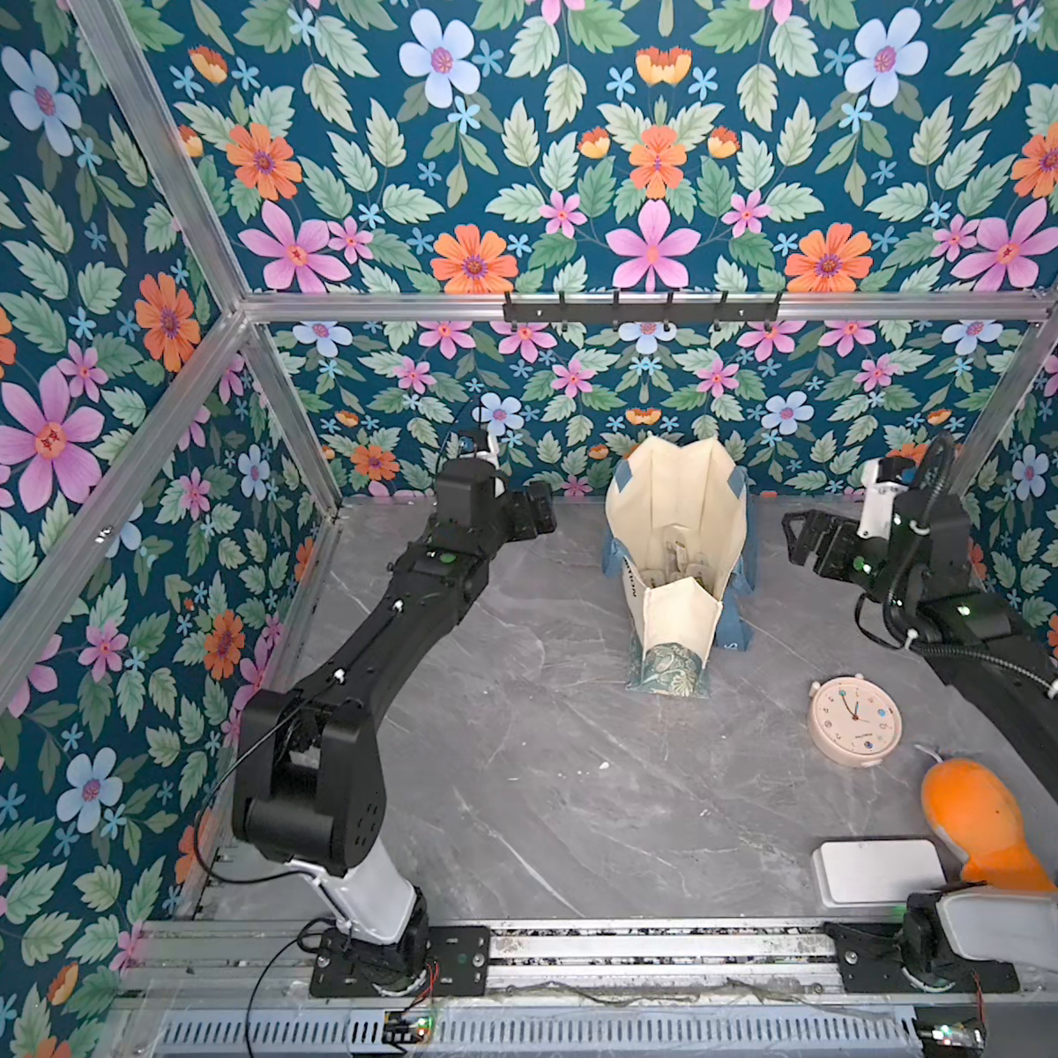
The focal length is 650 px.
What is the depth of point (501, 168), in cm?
81.3
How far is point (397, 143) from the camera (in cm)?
79.3
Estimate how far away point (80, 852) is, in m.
0.701
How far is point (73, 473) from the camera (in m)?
0.693
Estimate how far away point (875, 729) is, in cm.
91.3
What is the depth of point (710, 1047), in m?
0.708
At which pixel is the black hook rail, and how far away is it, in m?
(595, 312), 0.939 m
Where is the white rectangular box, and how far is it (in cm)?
(850, 873), 78.5 cm
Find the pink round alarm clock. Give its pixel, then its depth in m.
(855, 719), 0.925 m
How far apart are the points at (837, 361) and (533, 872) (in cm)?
88.4
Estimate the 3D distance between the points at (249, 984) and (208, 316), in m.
0.860
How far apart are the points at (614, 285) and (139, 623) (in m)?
0.770
